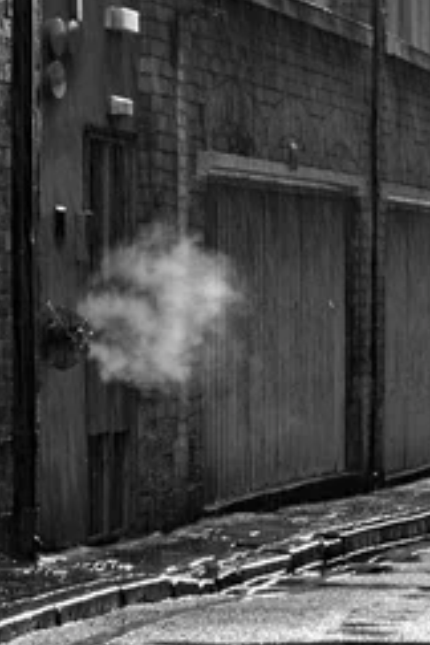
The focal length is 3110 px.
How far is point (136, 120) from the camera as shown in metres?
17.1

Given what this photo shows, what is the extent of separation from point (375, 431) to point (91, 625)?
988 centimetres

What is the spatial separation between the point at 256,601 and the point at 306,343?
7195 millimetres

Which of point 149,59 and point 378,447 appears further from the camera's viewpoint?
point 378,447

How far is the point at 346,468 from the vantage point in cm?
2203

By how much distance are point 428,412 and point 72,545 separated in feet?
31.1

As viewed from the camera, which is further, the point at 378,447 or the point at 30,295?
the point at 378,447

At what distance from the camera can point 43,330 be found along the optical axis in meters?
15.5

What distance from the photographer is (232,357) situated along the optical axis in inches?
746

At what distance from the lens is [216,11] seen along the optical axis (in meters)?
18.5

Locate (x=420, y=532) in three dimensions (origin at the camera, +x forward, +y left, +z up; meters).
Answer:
(19.21, -1.27, -1.30)

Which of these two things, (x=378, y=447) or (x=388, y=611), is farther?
(x=378, y=447)

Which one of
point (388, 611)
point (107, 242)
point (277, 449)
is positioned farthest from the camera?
point (277, 449)

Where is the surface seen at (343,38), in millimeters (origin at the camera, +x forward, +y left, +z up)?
(21602, -897, 1980)

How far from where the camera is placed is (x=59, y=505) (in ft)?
52.1

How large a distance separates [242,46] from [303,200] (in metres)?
1.93

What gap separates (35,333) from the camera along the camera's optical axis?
15.1m

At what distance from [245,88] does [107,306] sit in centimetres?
289

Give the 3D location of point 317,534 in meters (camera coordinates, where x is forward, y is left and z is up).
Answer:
(17.05, -0.56, -1.16)

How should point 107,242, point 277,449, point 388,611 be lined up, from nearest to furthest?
1. point 388,611
2. point 107,242
3. point 277,449

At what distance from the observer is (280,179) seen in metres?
19.9

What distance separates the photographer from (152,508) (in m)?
17.3

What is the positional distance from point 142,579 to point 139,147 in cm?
388
